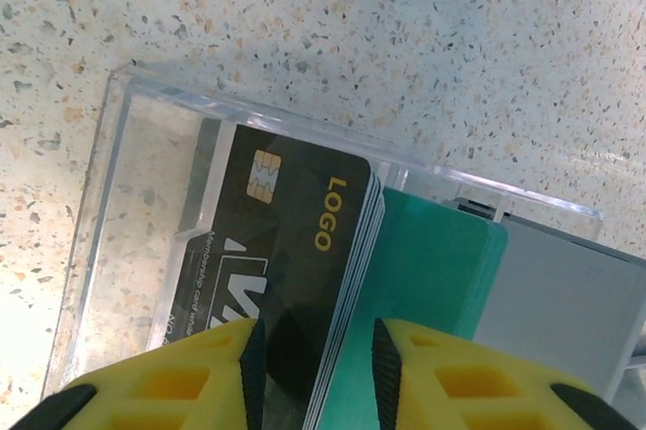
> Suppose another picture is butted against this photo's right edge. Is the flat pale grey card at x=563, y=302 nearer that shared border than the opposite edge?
yes
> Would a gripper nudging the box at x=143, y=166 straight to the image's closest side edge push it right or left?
left
